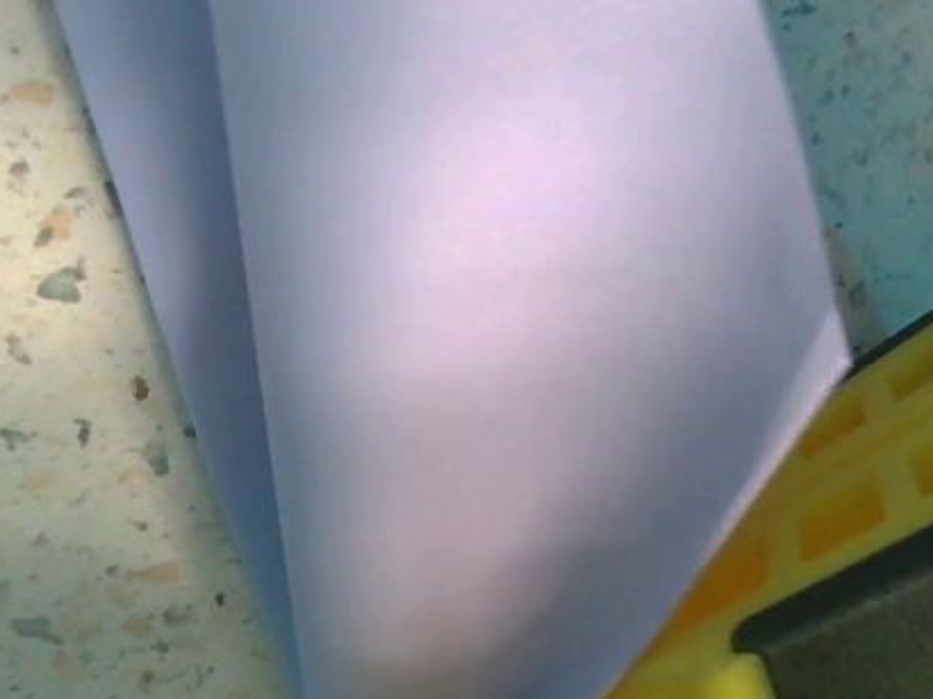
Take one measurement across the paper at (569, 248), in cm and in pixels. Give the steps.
Real size ≈ 6.3 cm
Edges: (180, 376), (803, 173)
Apparent size = √((803 - 180)² + (376 - 173)²) = 655 px
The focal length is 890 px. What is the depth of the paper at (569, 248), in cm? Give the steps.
Distance from the camera = focal length · real size / apparent size = 890 · 6.3 / 655 = 8.6 cm
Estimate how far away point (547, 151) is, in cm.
7.9
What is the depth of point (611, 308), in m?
0.083
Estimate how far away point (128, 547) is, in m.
0.086
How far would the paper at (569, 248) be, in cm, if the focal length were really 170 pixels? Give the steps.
Distance from the camera = focal length · real size / apparent size = 170 · 6.3 / 655 = 1.6 cm
